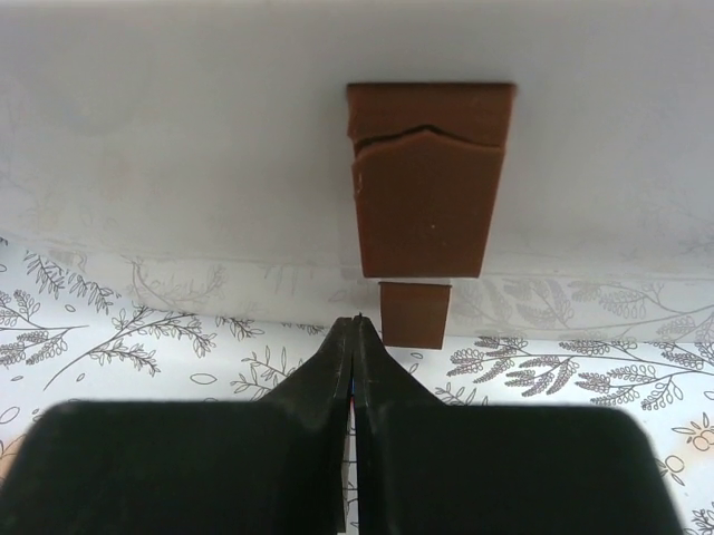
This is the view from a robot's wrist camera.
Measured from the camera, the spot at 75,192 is 0.099 m away.
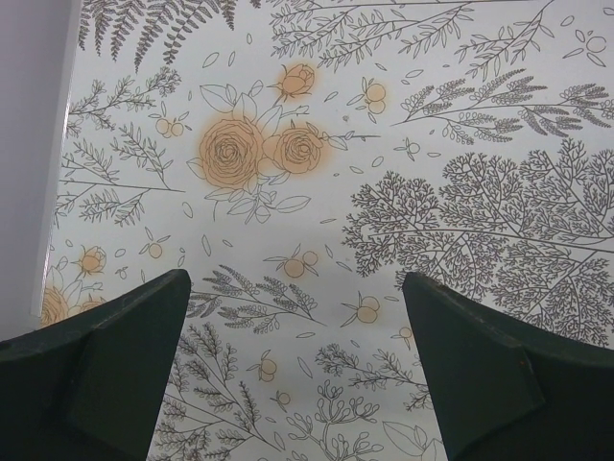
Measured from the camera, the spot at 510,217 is 0.191 m away.
